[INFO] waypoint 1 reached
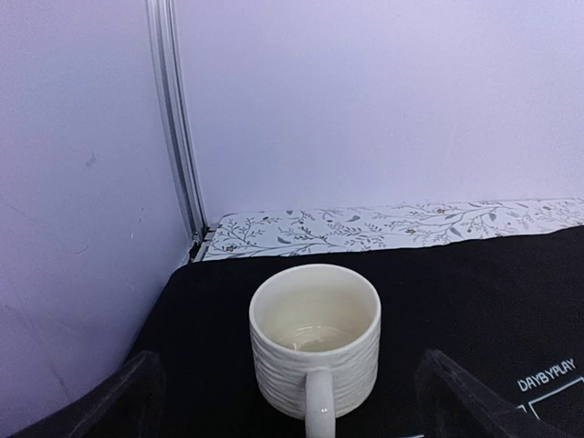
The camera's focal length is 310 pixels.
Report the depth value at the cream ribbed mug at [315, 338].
Roughly 25.3 cm.

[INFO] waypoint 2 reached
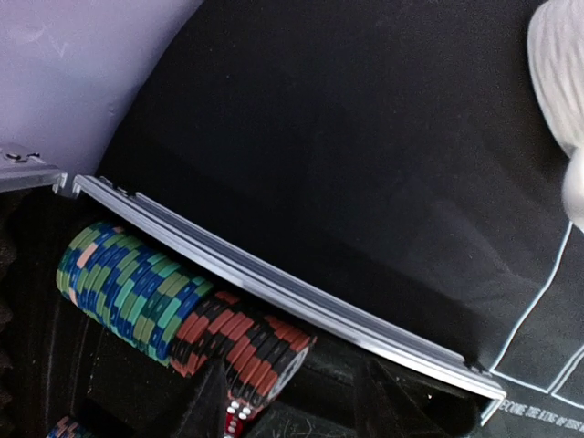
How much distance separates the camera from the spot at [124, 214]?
Roughly 10.1 cm.

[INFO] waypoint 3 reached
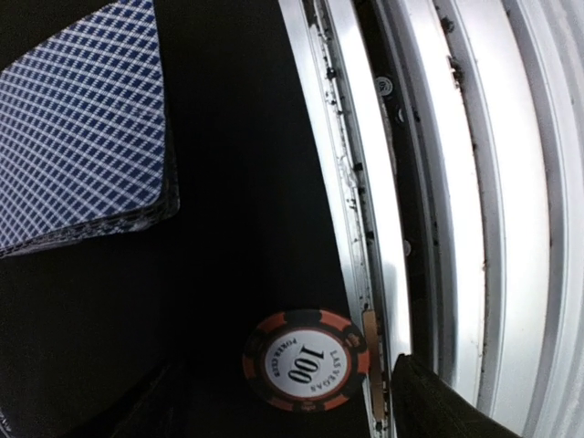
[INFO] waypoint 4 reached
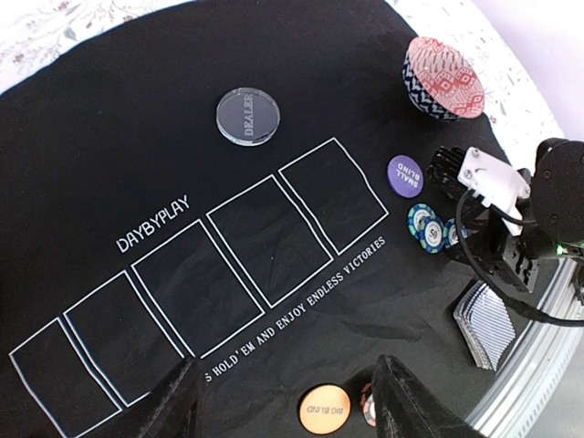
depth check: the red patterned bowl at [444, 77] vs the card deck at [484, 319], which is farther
The red patterned bowl.

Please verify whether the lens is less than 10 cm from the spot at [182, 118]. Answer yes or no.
No.

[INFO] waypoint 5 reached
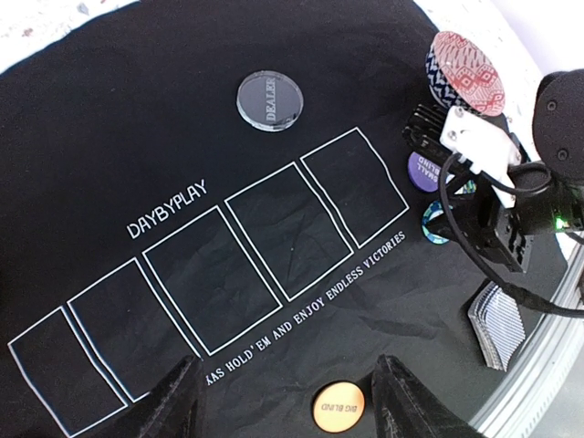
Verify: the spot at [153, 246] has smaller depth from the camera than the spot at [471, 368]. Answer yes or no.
Yes.

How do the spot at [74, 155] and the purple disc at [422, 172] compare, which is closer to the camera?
The spot at [74, 155].

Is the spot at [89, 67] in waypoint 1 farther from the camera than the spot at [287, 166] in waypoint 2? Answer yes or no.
Yes.

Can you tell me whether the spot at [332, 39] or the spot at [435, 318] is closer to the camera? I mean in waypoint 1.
The spot at [435, 318].

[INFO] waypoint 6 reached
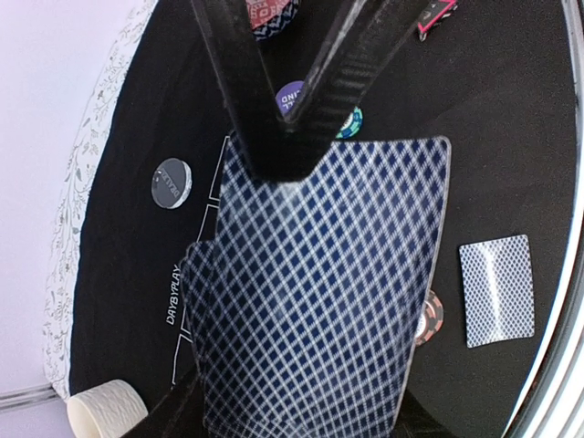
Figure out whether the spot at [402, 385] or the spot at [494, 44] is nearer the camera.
The spot at [402, 385].

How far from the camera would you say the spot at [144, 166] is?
Roughly 37.8 cm.

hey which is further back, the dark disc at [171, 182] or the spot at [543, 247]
The dark disc at [171, 182].

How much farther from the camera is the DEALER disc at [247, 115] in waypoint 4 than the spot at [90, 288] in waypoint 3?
18.5 cm.

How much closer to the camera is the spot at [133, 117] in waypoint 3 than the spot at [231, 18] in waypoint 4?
24.2 cm.

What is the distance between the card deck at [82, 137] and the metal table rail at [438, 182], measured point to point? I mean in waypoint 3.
Roughly 9.9 cm.

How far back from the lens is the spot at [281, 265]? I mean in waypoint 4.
Roughly 26.2 cm.

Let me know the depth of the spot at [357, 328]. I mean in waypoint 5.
Roughly 25.3 cm.

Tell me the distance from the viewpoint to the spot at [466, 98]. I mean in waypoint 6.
Roughly 23.6 cm.

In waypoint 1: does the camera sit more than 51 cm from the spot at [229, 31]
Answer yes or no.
No.

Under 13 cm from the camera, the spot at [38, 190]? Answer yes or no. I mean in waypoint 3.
Yes.

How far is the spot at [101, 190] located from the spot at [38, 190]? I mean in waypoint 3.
Roughly 2.5 cm.

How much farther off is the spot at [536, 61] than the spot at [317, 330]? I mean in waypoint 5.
Roughly 22.3 cm.

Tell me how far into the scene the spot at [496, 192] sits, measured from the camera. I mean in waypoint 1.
Roughly 48.4 cm.

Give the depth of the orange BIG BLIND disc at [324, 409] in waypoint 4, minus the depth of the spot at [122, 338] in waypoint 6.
-12.7 cm.

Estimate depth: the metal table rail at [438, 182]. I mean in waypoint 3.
Roughly 8.3 cm.

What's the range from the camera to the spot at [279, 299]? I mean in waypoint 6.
Roughly 7.1 cm.

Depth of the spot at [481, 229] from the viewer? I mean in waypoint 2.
Roughly 12.4 cm.

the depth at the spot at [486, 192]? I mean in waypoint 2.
Roughly 12.2 cm.

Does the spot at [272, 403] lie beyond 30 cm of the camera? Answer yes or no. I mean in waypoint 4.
No.

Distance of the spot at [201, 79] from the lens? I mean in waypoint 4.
Roughly 28.2 cm.

